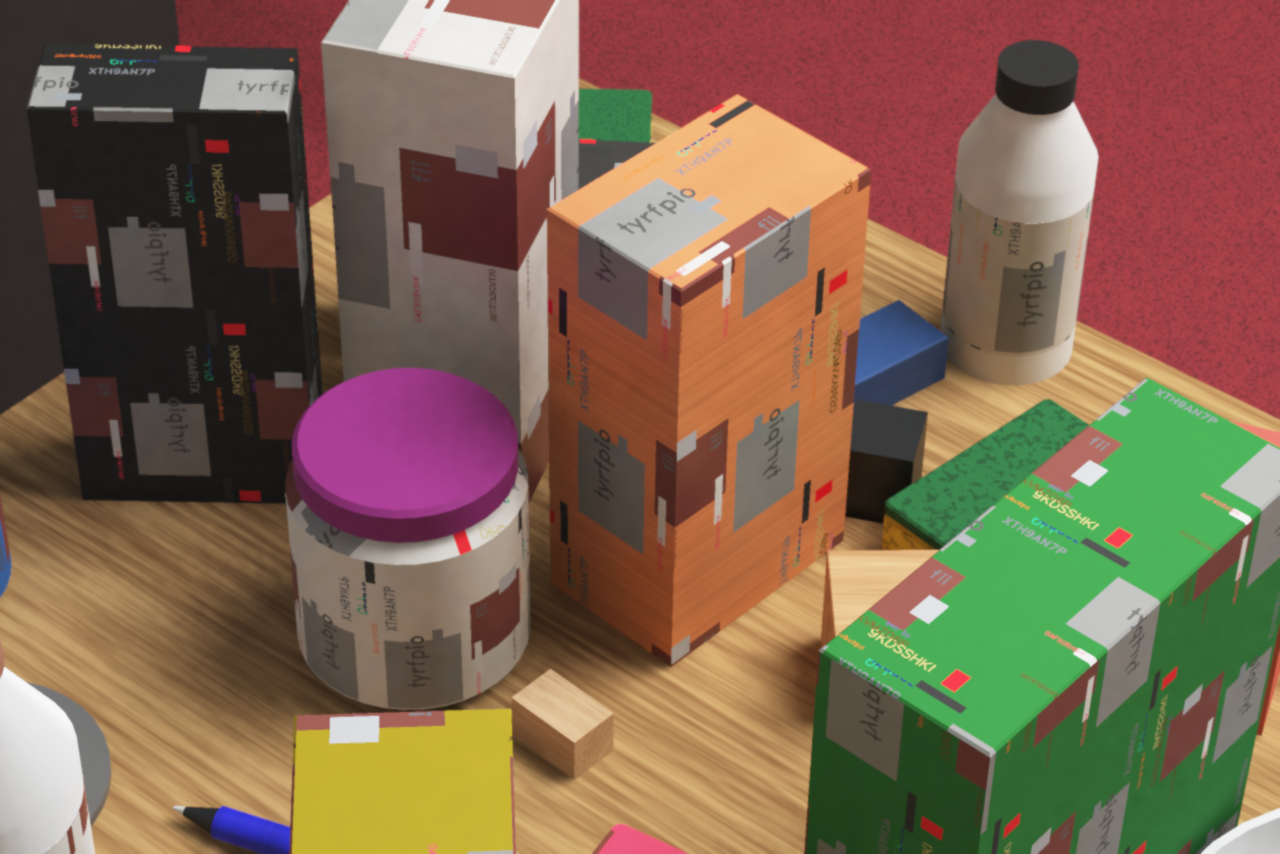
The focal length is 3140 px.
### How far does the bottle at 1020,222 lie from the point of view of this shot? Answer in a sentence.
That's 118.1 cm.

### Distance of the jar at 409,538 from the lens? Tell me briefly.
About 104.2 cm.

### From the camera, how far is the spot at pixel 1120,462? Tell me briefly.
90.7 cm or so.

### Estimate depth: the box at 452,189. Tell me briefly.
About 108.0 cm.

### does the block at 882,456 sit further than 50 cm away from the lens
(Y/N)
Y.

### Please report the distance between the lens and the spot at pixel 707,266. Tell me briefly.
101.1 cm from the camera.

### Tell me how far into the scene the spot at pixel 1152,519 sits, measured from the camera. Tell me briefly.
Roughly 88.9 cm.

